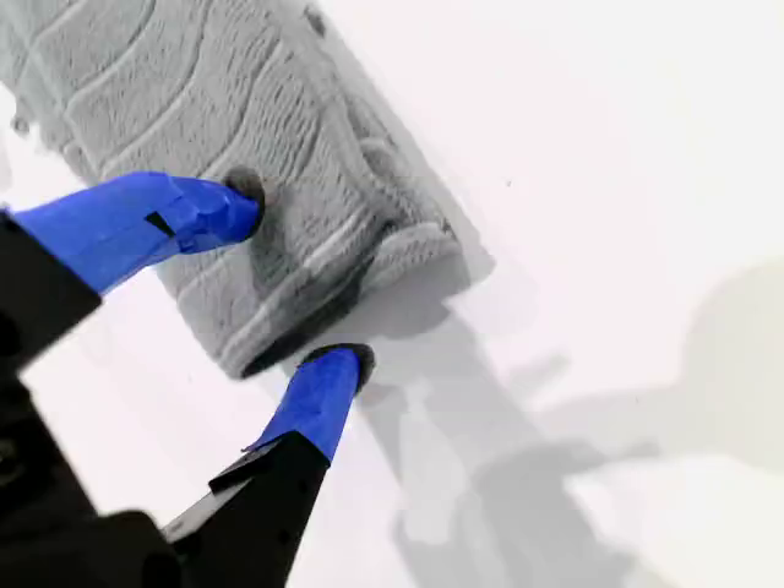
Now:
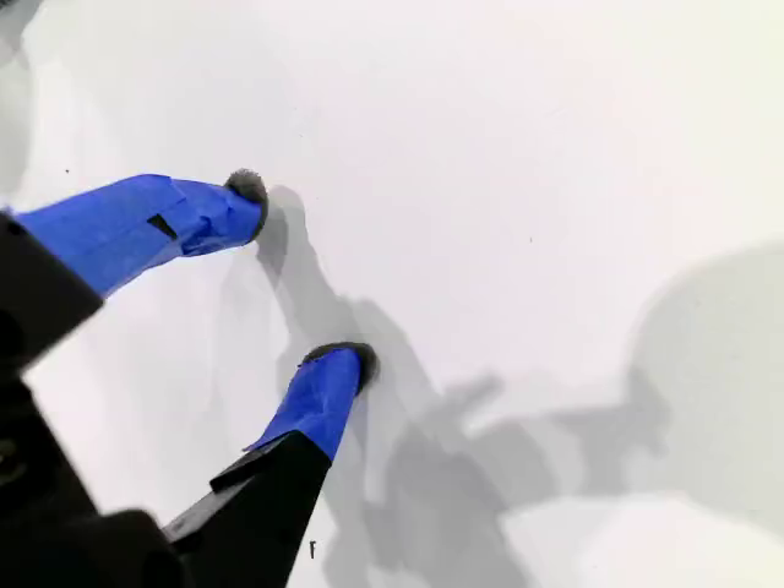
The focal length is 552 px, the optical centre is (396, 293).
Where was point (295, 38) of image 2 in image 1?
hidden
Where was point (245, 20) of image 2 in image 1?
hidden
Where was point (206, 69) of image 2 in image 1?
hidden
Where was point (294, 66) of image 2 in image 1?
hidden
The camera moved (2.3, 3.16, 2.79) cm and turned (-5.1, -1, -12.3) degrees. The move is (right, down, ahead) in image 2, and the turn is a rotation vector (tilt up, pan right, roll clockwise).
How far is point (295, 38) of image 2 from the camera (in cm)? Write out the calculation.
Same point in image 1: hidden, so can't triangulate
Depth ≈ 13.8 cm
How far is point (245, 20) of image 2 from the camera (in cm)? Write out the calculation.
Same point in image 1: hidden, so can't triangulate
Depth ≈ 14.5 cm
